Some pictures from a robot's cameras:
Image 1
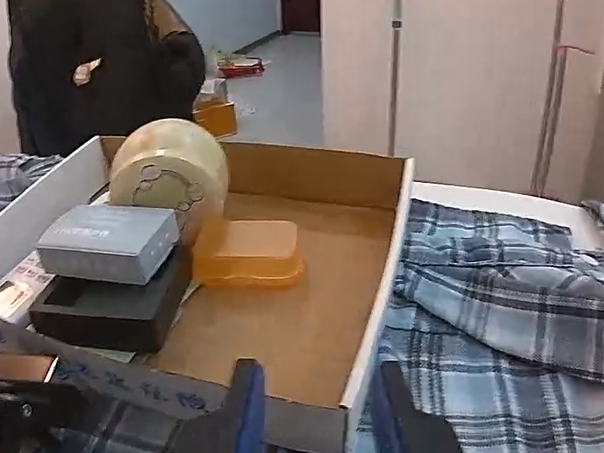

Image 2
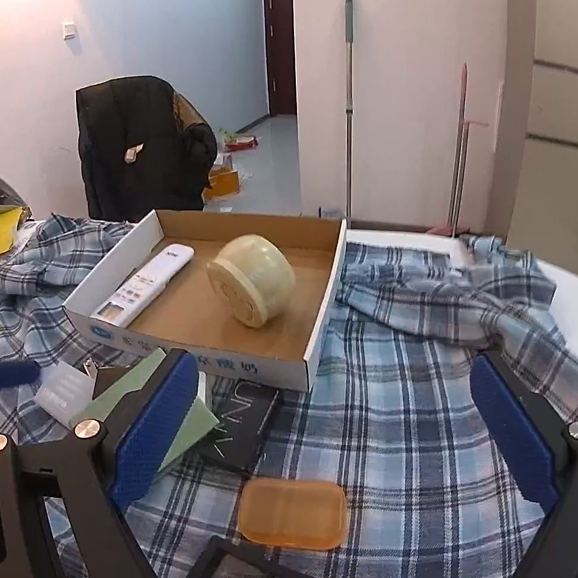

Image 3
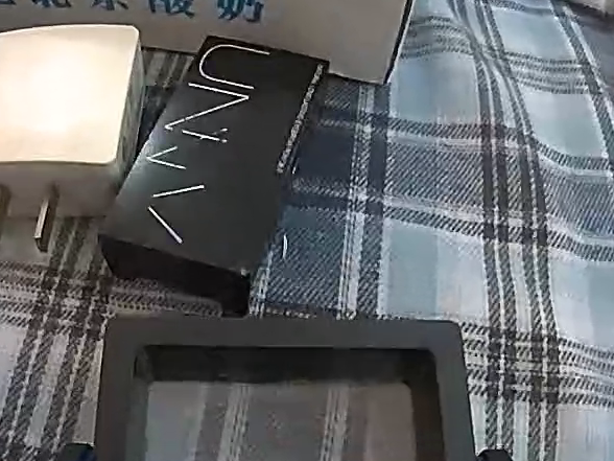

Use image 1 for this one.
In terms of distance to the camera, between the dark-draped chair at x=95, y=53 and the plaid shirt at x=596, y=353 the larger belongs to the dark-draped chair.
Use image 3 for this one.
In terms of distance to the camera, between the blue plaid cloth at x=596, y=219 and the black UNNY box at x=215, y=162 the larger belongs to the blue plaid cloth.
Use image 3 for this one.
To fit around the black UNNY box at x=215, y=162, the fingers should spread 3 cm.
